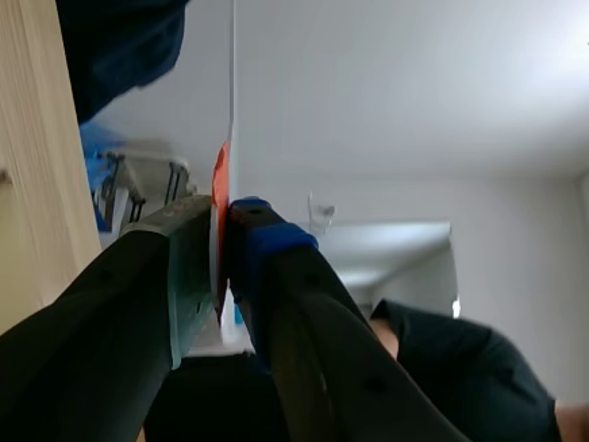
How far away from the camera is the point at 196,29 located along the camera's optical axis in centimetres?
140.0

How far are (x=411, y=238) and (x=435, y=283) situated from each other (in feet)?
0.84

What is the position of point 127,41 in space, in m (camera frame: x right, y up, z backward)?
(-0.177, 0.190, -0.545)

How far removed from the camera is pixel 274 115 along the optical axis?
6.179 feet

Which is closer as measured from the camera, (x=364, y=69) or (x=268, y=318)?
(x=268, y=318)

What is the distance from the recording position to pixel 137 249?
0.10 m

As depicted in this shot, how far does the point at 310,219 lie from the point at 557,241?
1136 mm

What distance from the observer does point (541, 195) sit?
2.49 meters

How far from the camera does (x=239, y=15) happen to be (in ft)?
4.46

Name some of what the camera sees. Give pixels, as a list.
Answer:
- person (468,354)

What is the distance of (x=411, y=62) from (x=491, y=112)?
466mm

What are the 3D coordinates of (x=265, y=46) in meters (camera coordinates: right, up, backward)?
(-0.084, 0.499, -1.493)

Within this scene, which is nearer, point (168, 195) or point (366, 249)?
point (168, 195)

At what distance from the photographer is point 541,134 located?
2.06 m

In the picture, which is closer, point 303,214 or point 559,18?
point 559,18

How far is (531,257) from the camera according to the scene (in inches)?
96.27

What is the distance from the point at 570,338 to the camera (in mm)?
2377

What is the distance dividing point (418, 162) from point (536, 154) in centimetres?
48.4
